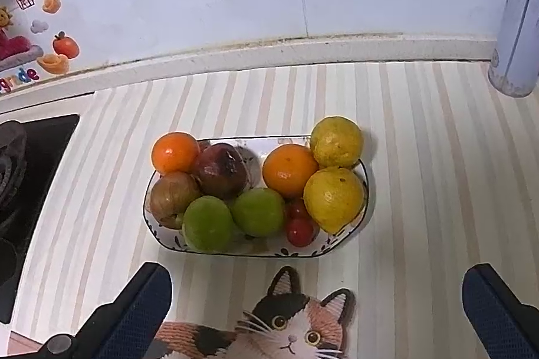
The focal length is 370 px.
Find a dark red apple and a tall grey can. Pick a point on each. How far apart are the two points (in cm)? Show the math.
Dark red apple: pixel (222, 169), depth ≈ 39.6 cm
Tall grey can: pixel (530, 16), depth ≈ 37.7 cm
Gap in the image plane ≈ 42.1 cm
Depth gap = 39.6 - 37.7 = 1.9 cm
Total distance = √(gap in the image plane² + depth gap²) = √(42.1² + 1.9²) = 42.1 cm
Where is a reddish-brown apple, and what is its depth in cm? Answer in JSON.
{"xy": [174, 198], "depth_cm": 37.4}
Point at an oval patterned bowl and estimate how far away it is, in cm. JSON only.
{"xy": [348, 228], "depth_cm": 38.4}
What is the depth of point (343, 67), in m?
0.555
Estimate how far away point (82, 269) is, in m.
0.410
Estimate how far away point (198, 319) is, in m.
0.366
